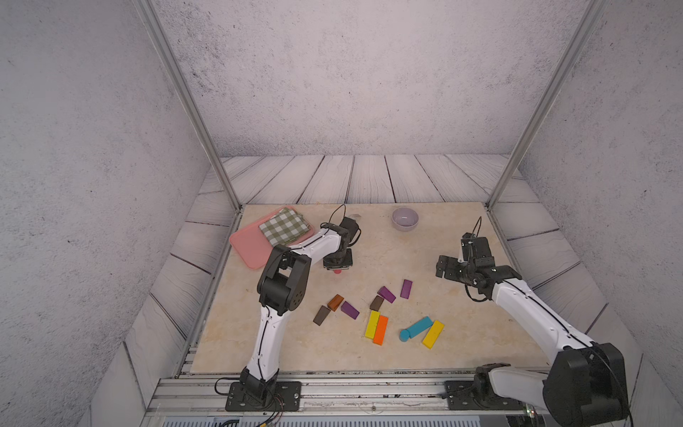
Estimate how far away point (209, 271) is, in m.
1.042
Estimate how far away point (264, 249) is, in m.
1.083
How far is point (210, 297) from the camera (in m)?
0.972
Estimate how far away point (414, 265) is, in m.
1.048
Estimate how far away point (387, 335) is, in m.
0.861
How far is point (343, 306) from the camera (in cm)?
89.9
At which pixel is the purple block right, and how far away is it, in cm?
(405, 292), 94.9 cm
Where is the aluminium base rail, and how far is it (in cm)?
(350, 399), 75.3 cm
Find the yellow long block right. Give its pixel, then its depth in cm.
(432, 334), 85.1 cm
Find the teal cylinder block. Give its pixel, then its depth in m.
(422, 325), 0.878 m
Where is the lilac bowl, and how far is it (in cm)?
(404, 219), 113.9 cm
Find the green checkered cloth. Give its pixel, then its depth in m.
(286, 223), 1.157 m
